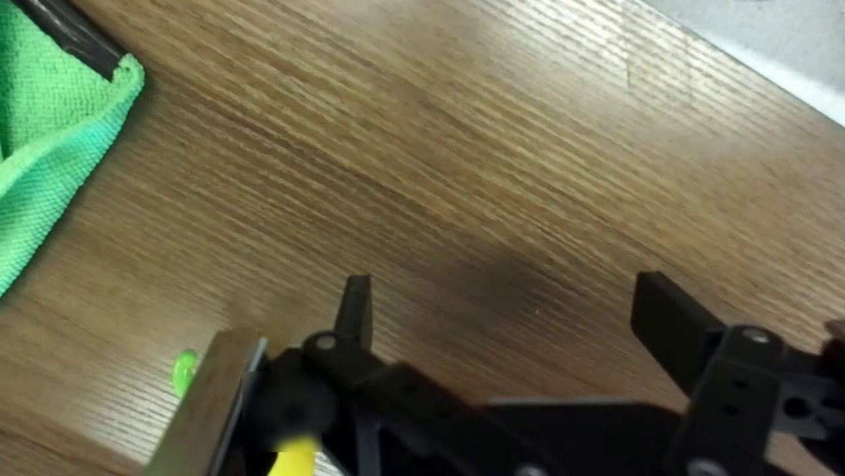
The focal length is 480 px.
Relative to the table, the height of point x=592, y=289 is 0 millimetres.
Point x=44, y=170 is 16 millimetres above the table.
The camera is 200 millimetres above the table.
